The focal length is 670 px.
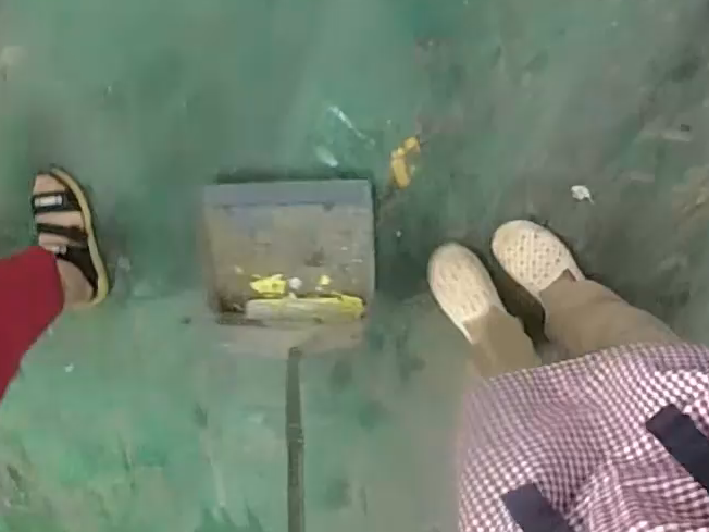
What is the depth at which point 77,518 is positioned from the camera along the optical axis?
1251 mm

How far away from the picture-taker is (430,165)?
1.027 m

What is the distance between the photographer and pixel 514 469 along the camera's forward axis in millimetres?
562

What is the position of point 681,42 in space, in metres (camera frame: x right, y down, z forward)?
(0.498, -0.346, 0.905)

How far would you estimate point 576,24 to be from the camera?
0.928 m

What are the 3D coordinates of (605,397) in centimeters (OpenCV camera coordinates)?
(23.7, 12.8, 59.9)

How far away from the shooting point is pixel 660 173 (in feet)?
3.263

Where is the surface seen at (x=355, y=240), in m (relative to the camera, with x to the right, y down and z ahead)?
(0.001, -0.037, 0.992)

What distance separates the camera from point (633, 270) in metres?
1.050

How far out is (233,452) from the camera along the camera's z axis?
1169 mm

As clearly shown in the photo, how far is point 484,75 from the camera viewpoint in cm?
97.3

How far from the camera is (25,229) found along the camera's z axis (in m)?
1.034
